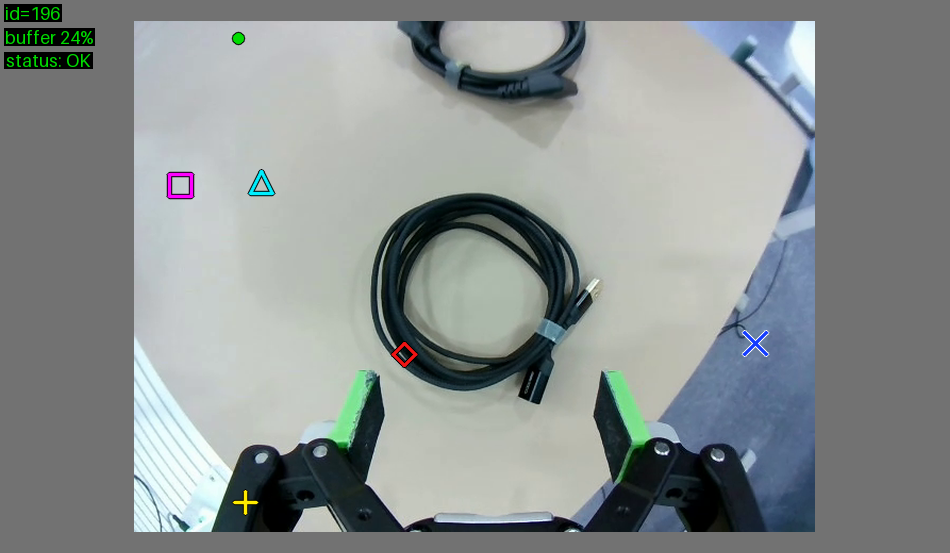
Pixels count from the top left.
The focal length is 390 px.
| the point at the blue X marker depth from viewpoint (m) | 1.076 |
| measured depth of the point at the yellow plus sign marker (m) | 0.068 |
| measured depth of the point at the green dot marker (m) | 0.305 |
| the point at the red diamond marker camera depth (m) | 0.249 |
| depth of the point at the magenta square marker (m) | 0.292 |
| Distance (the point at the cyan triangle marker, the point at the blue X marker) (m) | 1.432 |
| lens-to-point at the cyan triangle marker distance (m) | 0.284 |
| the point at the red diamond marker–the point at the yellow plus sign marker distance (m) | 0.182 |
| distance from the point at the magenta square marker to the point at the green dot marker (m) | 0.178 |
